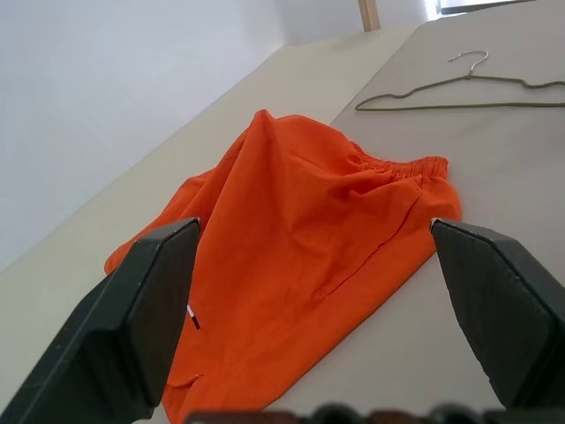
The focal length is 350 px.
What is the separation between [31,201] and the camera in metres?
0.685

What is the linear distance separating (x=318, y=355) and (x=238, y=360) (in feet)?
0.217

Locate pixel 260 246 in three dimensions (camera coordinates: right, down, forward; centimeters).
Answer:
(-2.1, 3.4, 33.6)

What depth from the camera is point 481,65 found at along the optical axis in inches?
19.32

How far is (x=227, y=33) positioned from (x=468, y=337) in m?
0.980

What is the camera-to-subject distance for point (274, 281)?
1.045 feet

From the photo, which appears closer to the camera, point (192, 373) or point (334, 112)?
point (192, 373)

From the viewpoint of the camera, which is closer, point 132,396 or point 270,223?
point 132,396

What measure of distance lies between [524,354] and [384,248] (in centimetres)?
24.0

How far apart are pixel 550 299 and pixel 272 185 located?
0.954 ft

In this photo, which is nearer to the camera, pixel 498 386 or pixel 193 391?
pixel 498 386

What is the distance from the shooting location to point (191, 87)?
2.862 feet

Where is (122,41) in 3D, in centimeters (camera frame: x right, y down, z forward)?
(-35.4, -37.1, 76.7)

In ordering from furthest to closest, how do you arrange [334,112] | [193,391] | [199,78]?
[199,78] > [334,112] > [193,391]

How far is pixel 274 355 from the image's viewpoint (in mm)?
274

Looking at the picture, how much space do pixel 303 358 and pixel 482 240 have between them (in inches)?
8.40

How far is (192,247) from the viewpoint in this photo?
96mm

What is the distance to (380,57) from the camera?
682 millimetres

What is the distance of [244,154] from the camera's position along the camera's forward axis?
34.0 centimetres

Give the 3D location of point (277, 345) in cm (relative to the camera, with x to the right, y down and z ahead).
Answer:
(-0.5, 10.7, 27.9)

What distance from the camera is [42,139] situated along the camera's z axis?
692mm

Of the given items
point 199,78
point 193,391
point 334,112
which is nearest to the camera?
point 193,391

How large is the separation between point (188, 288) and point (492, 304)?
0.073 m
